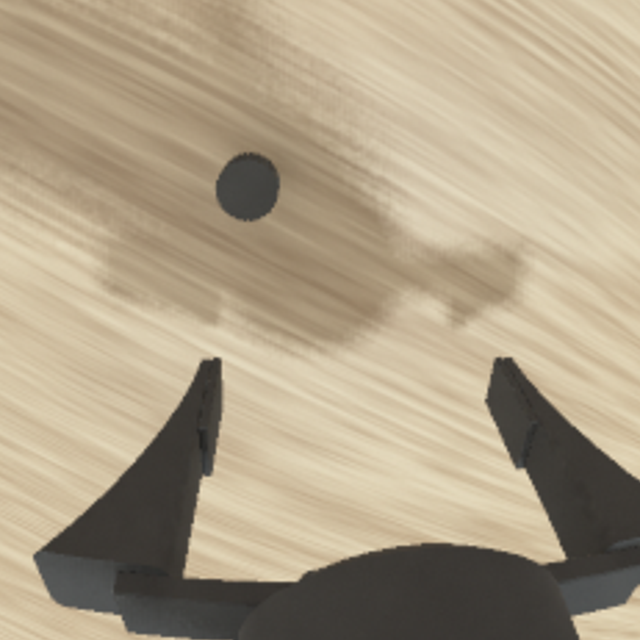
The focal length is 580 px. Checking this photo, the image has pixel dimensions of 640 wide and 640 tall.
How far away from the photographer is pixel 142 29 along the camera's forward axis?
0.534 ft

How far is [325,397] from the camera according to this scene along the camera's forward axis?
0.226 meters

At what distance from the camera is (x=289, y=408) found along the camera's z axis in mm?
227

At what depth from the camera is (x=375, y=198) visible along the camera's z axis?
19.1 cm

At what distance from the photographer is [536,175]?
19.0 centimetres

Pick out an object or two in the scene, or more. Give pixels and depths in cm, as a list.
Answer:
- cap (247, 187): 17.4 cm

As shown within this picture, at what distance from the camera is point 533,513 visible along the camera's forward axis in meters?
0.263

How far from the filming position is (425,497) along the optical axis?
0.252 metres

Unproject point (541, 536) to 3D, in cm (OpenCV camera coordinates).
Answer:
(11.4, 11.3, 27.1)

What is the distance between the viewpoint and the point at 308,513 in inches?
9.99
